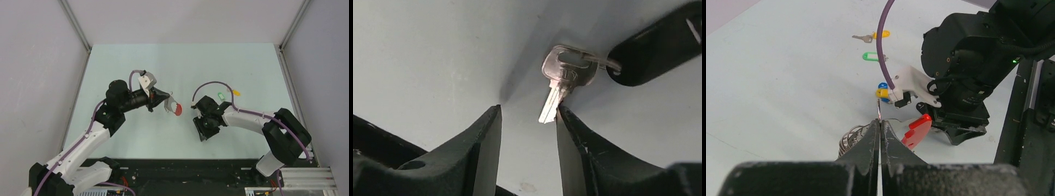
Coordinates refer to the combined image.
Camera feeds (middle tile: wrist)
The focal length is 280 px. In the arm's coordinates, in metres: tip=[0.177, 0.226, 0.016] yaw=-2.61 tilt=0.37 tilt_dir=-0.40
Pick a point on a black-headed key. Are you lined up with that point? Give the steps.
Black-headed key: pixel (568, 74)
Where the gripper would land: (530, 105)
Error right in the picture ≈ 0.019 m
Error up in the picture ≈ 0.025 m
Picture right, in the arm's axes = (cos(yaw), sin(yaw)) = (cos(-2.61), sin(-2.61)) = (-0.862, -0.507)
Picture up, in the arm's axes = (-sin(yaw), cos(yaw)) = (0.507, -0.862)
Move = error right × picture right + error up × picture up = 0.019 × (-0.862, -0.507) + 0.025 × (0.507, -0.862) = (-0.004, -0.031) m
Goal = tip + move = (0.177, 0.226) + (-0.004, -0.031) = (0.173, 0.195) m
Distance to move = √((-0.004)² + (-0.031)²) = 0.031 m
Lined up (within 0.02 m)? 0.031 ≥ 0.02, so no
